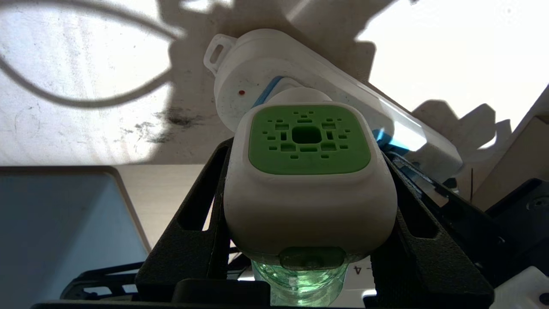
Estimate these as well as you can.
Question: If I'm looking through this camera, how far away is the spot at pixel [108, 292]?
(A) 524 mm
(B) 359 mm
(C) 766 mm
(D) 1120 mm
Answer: (B) 359 mm

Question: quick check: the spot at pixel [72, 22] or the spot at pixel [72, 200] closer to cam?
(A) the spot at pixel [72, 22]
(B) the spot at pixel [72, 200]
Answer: (A) the spot at pixel [72, 22]

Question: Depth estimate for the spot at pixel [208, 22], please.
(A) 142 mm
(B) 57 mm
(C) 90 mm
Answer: (A) 142 mm

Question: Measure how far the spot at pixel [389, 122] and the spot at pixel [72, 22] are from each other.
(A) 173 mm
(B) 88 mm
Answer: (A) 173 mm

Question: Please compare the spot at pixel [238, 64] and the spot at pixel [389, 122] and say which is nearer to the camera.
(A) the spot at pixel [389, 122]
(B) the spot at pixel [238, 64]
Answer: (B) the spot at pixel [238, 64]

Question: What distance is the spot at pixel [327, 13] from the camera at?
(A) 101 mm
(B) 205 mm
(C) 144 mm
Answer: (C) 144 mm

